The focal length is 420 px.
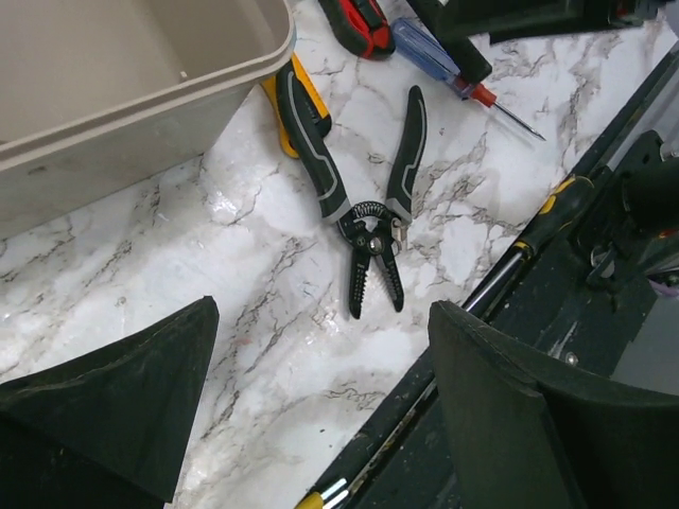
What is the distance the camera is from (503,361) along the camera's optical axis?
9.0 cm

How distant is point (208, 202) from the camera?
24.4 centimetres

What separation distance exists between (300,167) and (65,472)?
0.23 m

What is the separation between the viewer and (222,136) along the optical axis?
255mm

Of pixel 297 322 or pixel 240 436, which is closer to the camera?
pixel 240 436

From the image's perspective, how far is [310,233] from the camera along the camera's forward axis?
0.27 meters

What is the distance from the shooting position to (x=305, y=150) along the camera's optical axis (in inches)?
9.79

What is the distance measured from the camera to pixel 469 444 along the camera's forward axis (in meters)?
0.10

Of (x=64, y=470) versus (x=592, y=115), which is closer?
(x=64, y=470)

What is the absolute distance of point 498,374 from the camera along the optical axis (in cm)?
8.6

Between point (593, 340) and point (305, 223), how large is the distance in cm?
27.3

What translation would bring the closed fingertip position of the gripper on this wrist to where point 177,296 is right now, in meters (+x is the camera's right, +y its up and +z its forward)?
(-0.084, -0.002, 0.079)

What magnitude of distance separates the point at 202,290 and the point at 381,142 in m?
0.16

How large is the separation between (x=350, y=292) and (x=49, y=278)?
0.16 m

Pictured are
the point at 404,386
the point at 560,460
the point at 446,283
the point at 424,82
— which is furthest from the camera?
the point at 424,82

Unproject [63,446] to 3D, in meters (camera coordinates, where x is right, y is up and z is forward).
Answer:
(-0.045, -0.030, 0.067)

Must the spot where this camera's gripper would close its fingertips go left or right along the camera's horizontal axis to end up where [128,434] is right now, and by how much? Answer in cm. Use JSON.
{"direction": "left", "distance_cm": 3.9}

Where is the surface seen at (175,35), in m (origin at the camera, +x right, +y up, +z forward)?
(-0.090, 0.121, 0.222)

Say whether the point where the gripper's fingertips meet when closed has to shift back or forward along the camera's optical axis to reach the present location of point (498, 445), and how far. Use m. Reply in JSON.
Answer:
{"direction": "back", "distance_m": 0.063}

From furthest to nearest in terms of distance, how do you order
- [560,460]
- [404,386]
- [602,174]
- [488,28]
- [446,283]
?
[602,174], [446,283], [404,386], [488,28], [560,460]

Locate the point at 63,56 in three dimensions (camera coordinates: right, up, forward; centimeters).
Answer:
(-15.0, 10.9, 22.1)

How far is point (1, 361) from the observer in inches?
7.57

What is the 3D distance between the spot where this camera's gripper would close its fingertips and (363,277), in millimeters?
120

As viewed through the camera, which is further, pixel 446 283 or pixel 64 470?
pixel 446 283

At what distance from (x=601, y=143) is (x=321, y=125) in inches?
12.32

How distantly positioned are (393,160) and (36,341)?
24.1 centimetres

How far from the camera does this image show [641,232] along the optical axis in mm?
393
